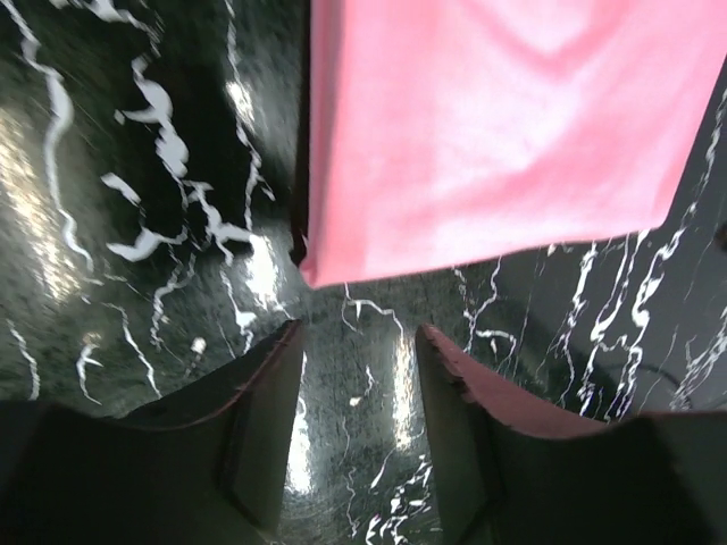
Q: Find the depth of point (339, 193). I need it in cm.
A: 15.0
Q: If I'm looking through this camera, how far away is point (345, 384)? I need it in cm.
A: 22.4
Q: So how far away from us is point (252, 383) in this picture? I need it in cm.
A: 9.2
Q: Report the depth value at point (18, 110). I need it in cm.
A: 12.2
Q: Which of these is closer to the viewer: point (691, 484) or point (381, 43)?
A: point (691, 484)
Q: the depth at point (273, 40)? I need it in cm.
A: 14.1
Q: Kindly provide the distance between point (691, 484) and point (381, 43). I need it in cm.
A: 13.6
